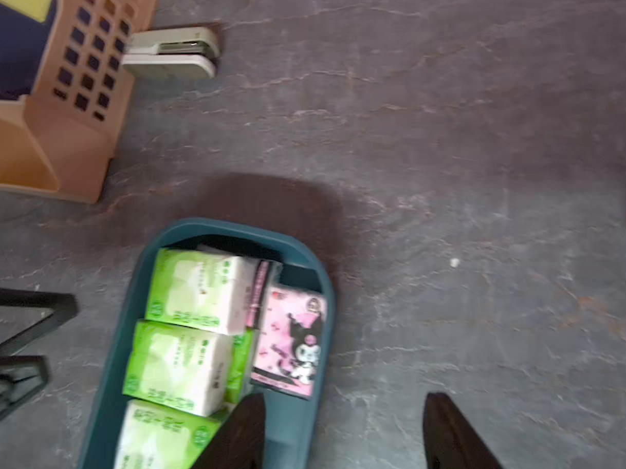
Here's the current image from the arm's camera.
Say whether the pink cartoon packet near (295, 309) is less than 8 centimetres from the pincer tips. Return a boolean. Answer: False
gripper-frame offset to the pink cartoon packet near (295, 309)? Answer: Left: 3.5 centimetres, then down: 9.2 centimetres, then forward: 14.9 centimetres
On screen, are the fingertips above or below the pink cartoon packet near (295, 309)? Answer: Below
